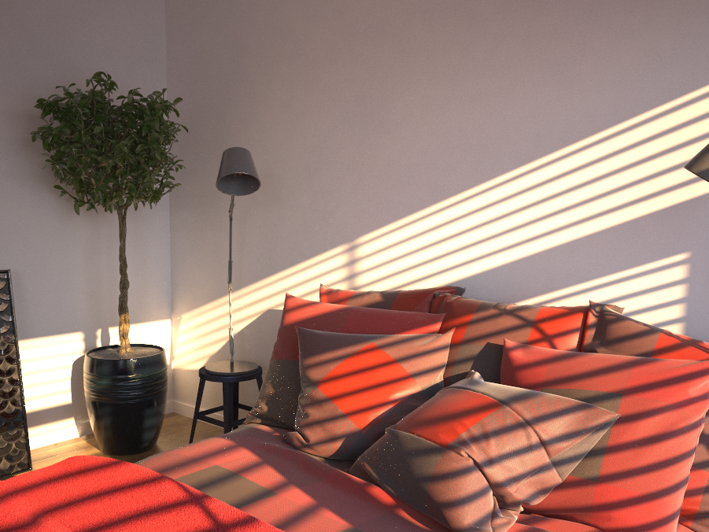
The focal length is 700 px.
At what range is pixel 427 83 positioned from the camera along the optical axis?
10.3 feet

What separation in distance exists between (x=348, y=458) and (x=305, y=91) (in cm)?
200

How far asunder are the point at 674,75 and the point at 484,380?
1272 millimetres

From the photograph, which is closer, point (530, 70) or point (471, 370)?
point (471, 370)

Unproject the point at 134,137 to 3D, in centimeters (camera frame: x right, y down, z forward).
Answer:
(-110, -64, 354)

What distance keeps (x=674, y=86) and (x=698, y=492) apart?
1.39 meters

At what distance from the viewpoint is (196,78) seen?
4.17m

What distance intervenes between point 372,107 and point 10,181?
1.92 metres

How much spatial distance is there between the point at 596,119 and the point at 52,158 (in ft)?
8.51

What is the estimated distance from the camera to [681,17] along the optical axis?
96.4 inches

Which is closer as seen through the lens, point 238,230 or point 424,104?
point 424,104

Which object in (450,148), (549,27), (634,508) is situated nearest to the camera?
(634,508)

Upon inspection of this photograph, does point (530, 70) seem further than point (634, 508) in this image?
Yes

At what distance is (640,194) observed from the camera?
2568 mm

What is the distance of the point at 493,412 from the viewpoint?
199 cm

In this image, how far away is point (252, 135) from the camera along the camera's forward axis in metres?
3.89

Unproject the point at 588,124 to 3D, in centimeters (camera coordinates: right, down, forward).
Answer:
(90, -54, 268)

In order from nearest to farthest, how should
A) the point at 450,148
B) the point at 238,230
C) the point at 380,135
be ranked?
the point at 450,148 → the point at 380,135 → the point at 238,230

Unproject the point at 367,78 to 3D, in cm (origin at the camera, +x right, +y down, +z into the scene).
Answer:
(6, -89, 336)

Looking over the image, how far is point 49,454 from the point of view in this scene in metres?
3.76

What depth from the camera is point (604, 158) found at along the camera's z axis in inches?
104

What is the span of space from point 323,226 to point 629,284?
1572mm

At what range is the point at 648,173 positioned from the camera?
2.54 m
